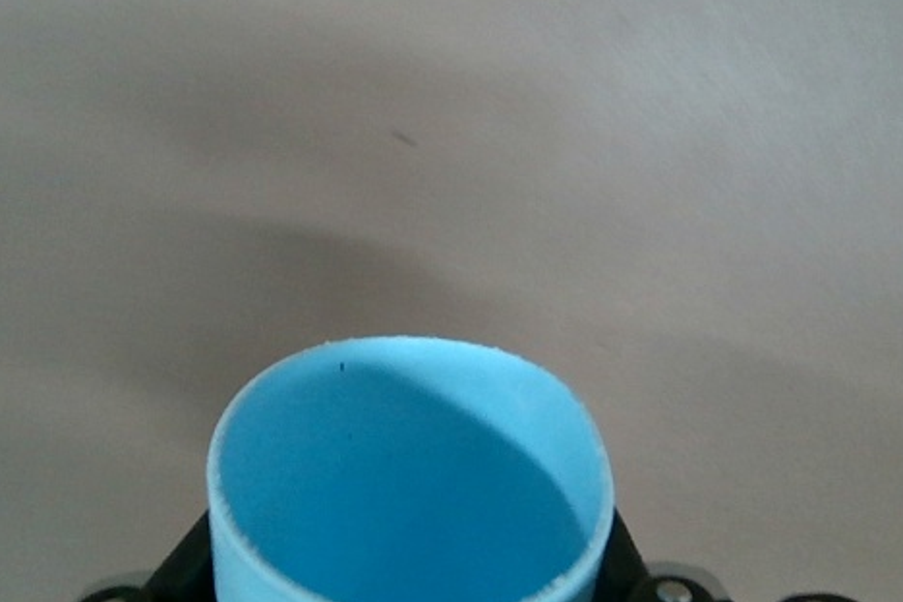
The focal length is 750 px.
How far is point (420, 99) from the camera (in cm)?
26.0
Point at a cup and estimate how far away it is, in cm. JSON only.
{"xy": [410, 494], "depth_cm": 17.2}
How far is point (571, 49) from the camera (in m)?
0.254
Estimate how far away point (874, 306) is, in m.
0.270
